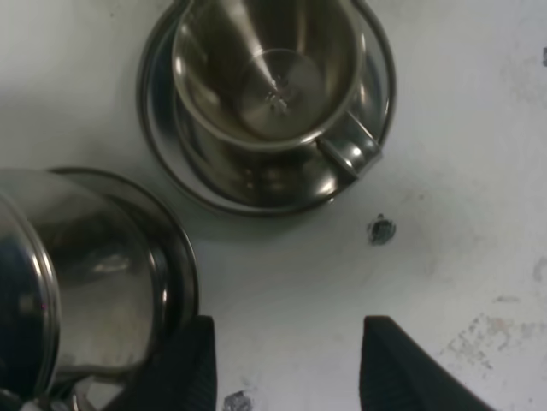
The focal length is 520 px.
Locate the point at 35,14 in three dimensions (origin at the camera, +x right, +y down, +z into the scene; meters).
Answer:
(-0.099, -0.079, 0.213)

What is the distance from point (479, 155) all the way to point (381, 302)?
0.212 feet

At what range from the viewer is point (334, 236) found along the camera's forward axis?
0.629 feet

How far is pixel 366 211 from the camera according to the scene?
0.192 meters

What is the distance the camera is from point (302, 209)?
189mm

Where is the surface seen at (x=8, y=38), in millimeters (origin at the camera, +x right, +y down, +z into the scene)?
(-109, -68, 211)

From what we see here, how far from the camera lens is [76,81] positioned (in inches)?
8.15

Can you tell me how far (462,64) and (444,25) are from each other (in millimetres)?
17

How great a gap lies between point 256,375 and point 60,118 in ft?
0.408

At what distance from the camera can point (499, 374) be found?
18.0cm

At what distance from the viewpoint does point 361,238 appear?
0.191m

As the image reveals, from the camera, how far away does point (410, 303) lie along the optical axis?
186 mm

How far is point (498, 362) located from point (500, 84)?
10.0 cm

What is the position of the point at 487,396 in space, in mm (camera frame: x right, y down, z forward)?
(72, 65, 180)

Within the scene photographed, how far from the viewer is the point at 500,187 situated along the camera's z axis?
189mm

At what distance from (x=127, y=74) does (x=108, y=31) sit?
0.80 inches

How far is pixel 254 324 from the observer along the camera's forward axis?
189 millimetres

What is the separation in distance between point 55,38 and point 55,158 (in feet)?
0.162
